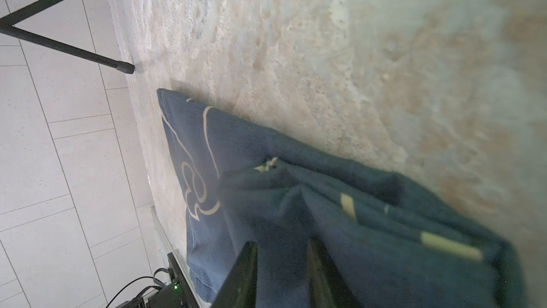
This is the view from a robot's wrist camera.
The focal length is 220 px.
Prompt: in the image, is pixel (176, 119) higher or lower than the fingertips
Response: higher

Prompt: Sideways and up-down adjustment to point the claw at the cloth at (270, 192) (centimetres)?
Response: left 0.8 / up 1.0

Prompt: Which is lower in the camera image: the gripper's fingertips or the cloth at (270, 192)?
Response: the gripper's fingertips

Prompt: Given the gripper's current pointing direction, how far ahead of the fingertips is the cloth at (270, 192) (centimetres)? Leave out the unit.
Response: 2.0

